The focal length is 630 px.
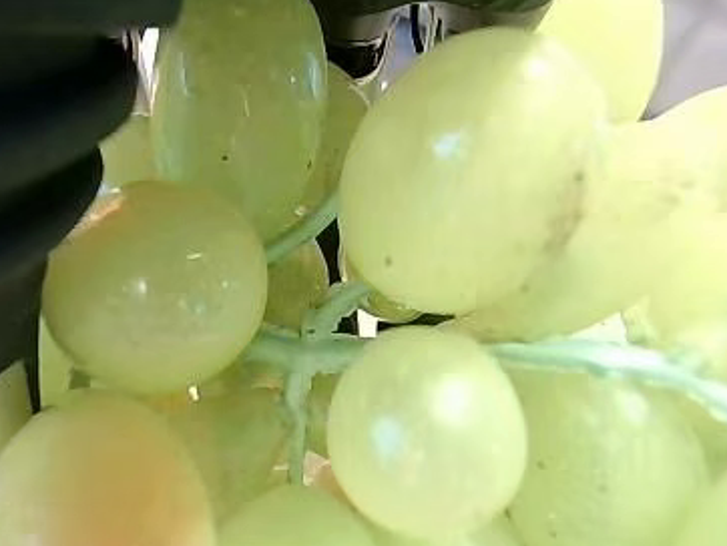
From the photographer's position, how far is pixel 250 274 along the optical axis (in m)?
0.080

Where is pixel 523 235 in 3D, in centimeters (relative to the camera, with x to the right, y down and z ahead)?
(2.1, -0.4, 8.8)

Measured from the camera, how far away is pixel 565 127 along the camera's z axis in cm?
8.7

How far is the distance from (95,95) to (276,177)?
1.45 inches

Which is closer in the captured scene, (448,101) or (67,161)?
(67,161)

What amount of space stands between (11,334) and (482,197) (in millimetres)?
60

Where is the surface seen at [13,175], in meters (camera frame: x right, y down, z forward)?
(-0.029, -0.008, 0.051)

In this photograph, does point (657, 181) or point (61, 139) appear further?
point (657, 181)

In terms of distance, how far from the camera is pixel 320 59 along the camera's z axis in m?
0.096

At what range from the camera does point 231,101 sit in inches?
3.51

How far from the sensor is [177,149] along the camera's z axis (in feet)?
0.288

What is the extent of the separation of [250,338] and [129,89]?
34 mm

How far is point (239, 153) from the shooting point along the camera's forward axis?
89mm

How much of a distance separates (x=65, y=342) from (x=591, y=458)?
0.250 feet

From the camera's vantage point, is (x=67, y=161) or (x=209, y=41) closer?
(x=67, y=161)

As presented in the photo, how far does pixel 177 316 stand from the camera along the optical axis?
73 millimetres

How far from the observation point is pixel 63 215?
61 mm

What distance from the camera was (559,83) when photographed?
89 mm

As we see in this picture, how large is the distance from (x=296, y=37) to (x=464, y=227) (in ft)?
0.120

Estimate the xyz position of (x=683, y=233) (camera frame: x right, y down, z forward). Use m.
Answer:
(0.045, -0.005, 0.101)
